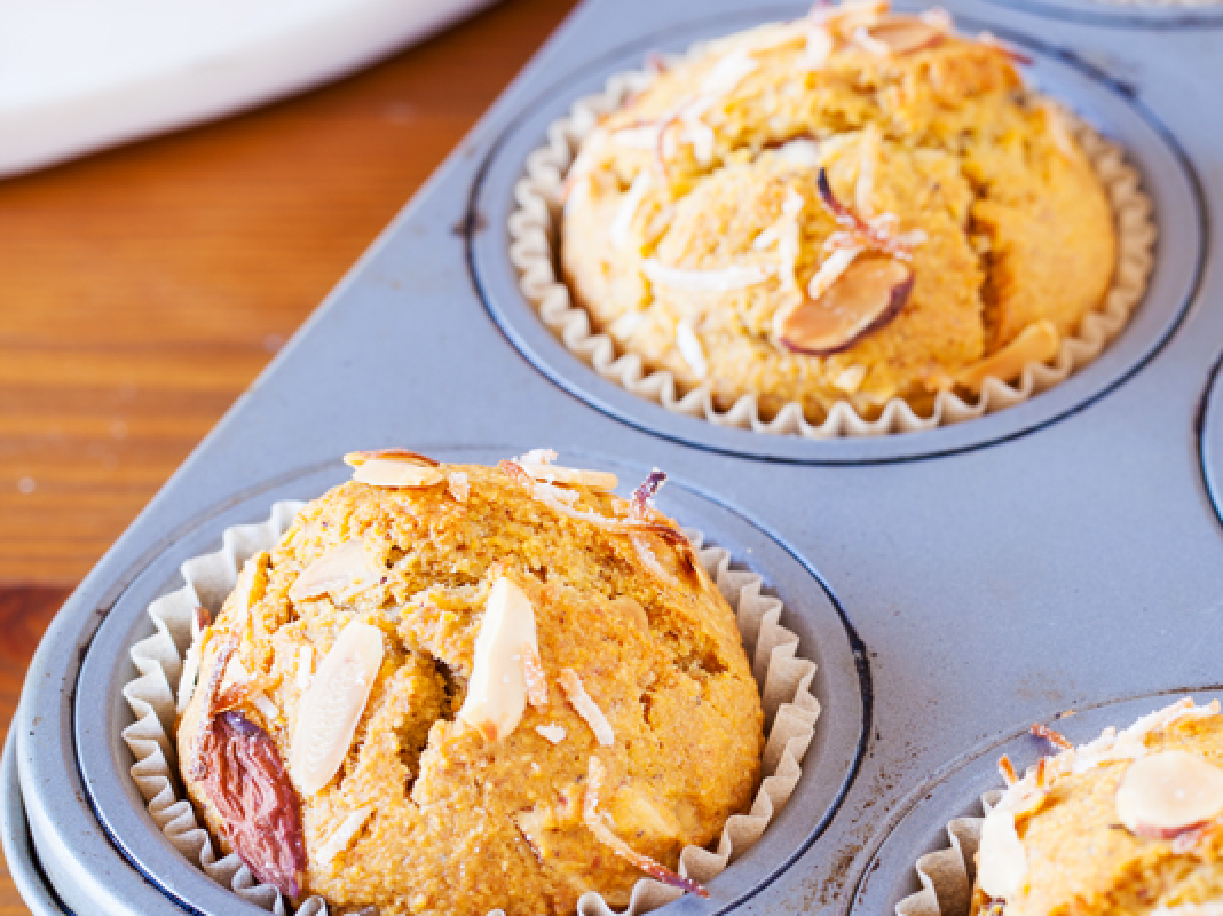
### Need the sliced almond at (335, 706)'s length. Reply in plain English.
The estimate for the length of the sliced almond at (335, 706) is 0.7 inches.

